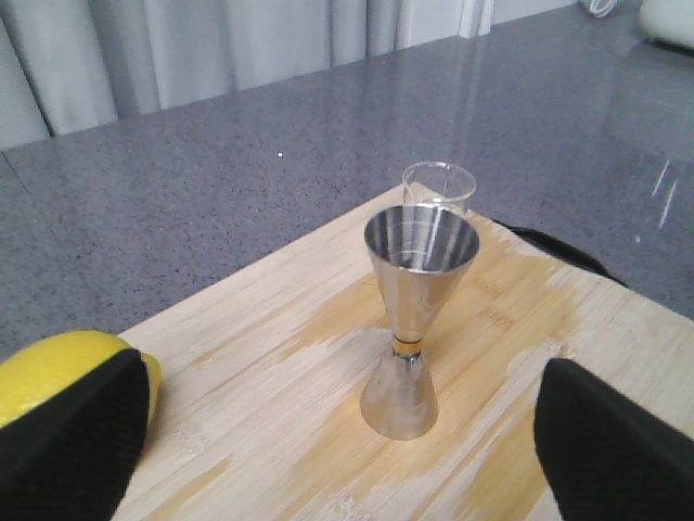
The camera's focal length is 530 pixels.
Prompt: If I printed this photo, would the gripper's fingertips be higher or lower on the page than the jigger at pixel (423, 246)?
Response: lower

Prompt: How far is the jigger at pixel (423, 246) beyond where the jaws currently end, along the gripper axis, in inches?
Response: 4.9

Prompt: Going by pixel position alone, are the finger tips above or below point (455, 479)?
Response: above

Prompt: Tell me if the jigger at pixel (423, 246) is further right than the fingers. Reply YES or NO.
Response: YES

